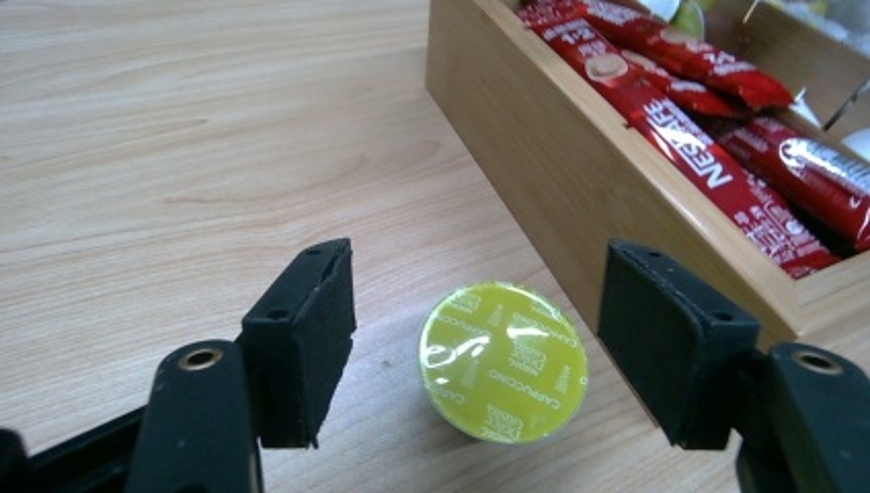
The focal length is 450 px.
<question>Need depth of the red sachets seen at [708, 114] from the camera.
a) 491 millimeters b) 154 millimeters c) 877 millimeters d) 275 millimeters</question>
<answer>b</answer>
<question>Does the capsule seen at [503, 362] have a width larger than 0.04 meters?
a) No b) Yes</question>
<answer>b</answer>
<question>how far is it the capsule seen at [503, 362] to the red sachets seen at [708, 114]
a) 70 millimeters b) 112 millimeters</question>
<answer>b</answer>
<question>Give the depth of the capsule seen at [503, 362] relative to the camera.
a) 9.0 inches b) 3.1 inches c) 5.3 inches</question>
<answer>c</answer>
